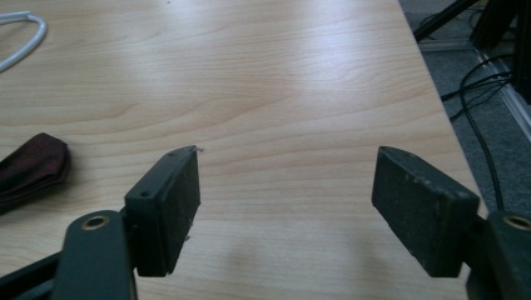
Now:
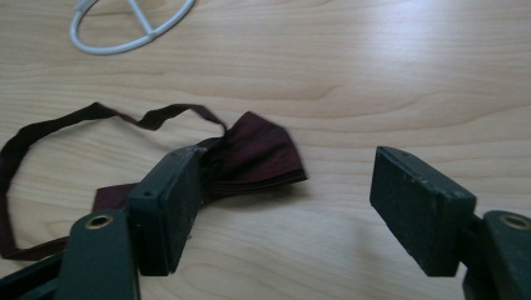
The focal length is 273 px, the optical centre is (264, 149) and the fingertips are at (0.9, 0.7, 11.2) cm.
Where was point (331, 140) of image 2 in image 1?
[116, 150]
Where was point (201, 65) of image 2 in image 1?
[23, 99]
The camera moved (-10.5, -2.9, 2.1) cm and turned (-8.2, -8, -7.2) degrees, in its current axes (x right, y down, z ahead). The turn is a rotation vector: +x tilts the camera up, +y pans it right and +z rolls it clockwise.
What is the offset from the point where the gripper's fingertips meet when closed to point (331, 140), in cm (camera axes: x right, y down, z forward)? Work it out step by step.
Same point in image 1: (116, 150)
Lens distortion: small
Corrected for the turn = (116, 150) rotated by (8.2, 8, 7.2) degrees = (164, 96)
Parallax in x = 164 − 331 = -167 px
Pixels from centre = 164 − 264 = -100 px
Depth = (focal length × move right − pixels from centre × move ahead) / parallax = (273 × (-10.5) − (-100) × 2.1) / (-167) = (-2866.5 − (-210)) / (-167) = -2656.5 / (-167) = 15.9 cm
Right of the camera = (x − centre x) × depth / focal length = (331 − 264) × 15.9 / 273 = 3.9 cm
Down from the camera = (y − centre y) × depth / focal length = (140 − 149) × 15.9 / 273 = -0.5 cm
From the fingertips = (right, down, depth) − fingertips = (3.9, -0.5, 15.9) − (0.9, 0.7, 11.2) = (3.0, -1.2, 4.7) cm
Would the fingertips close on that exact spot? no
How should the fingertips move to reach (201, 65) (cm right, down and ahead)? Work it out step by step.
Same point in image 1: (23, 99)
Lens distortion: small
Corrected for the turn = (23, 99) rotated by (8.2, 8, 7.2) degrees = (85, 39)
Parallax in x = 85 − 201 = -116 px
Pixels from centre = 85 − 264 = -179 px
Depth = (focal length × move right − pixels from centre × move ahead) / parallax = (273 × (-10.5) − (-179) × 2.1) / (-116) = (-2866.5 − (-375.9)) / (-116) = -2490.6 / (-116) = 21.5 cm
Right of the camera ≈ -5.1 cm
Down from the camera ≈ -6.7 cm
From the fingertips = (right, down, depth) − fingertips = (-5.1, -6.7, 21.5) − (0.9, 0.7, 11.2) = (-6.0, -7.4, 10.3) cm
Would the fingertips close on that exact spot? no
